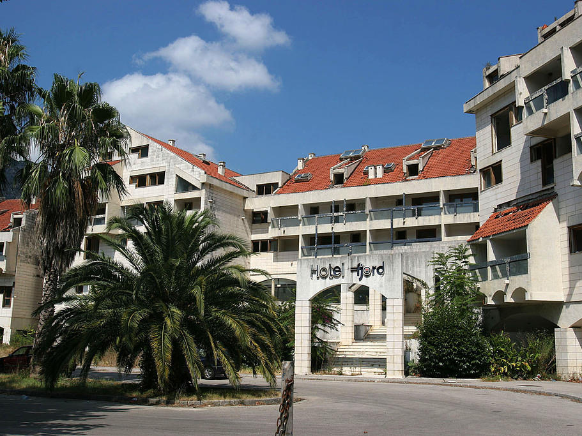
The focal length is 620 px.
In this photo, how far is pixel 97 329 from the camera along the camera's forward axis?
18.4 meters

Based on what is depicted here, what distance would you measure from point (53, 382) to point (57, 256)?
27.4 feet

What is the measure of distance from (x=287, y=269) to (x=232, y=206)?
21.7 feet

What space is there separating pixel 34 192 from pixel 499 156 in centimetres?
2146

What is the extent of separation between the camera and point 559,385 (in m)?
22.4

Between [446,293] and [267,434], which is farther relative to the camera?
[446,293]

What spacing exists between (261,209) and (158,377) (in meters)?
32.8

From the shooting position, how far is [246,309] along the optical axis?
19620mm

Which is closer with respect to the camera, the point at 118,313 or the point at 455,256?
the point at 118,313

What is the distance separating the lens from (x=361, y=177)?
159 ft

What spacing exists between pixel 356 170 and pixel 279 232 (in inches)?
320

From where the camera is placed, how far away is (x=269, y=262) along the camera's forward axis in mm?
49849

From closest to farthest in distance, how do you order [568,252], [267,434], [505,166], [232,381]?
[267,434] < [232,381] < [568,252] < [505,166]

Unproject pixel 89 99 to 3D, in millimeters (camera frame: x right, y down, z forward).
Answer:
(-8684, -5102, 27011)

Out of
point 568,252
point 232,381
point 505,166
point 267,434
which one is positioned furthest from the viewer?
point 505,166

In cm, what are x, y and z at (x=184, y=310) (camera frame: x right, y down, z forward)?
(-324, 282, 1898)

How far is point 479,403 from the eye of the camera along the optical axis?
1744cm

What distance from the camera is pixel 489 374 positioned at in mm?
26562

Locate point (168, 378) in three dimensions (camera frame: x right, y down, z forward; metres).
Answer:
(-3.62, 4.78, 18.53)

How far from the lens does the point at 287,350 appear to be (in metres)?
33.2

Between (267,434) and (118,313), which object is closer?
(267,434)

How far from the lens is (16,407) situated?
53.4 ft

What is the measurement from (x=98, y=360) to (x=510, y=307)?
62.1 ft
